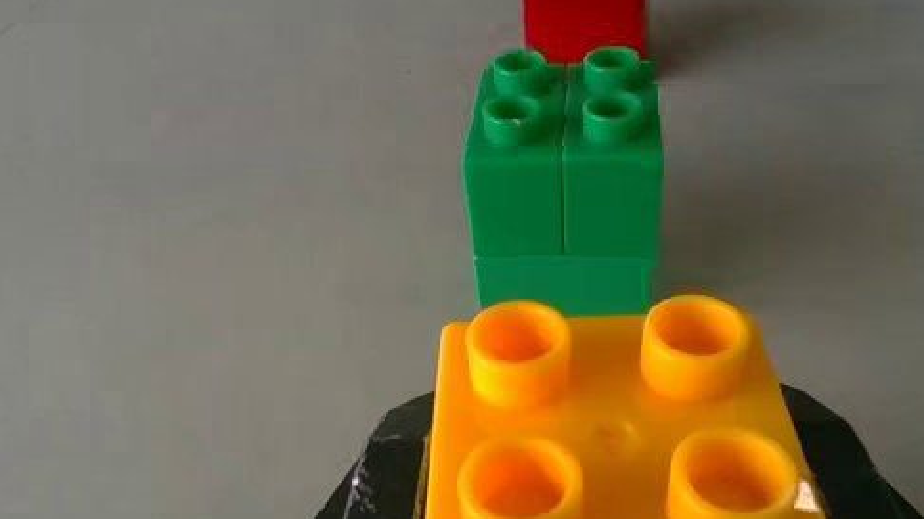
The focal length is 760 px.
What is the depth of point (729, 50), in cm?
21.0
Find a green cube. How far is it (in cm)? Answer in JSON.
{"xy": [511, 154], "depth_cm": 12.2}
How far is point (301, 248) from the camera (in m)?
0.163
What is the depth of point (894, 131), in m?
0.179
